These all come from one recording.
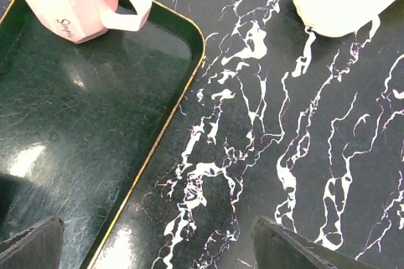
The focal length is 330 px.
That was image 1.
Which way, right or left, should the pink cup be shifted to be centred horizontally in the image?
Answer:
right
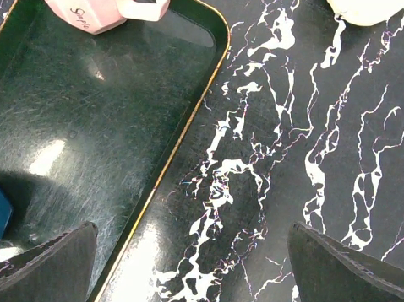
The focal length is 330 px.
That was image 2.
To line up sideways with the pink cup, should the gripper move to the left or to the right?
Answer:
left
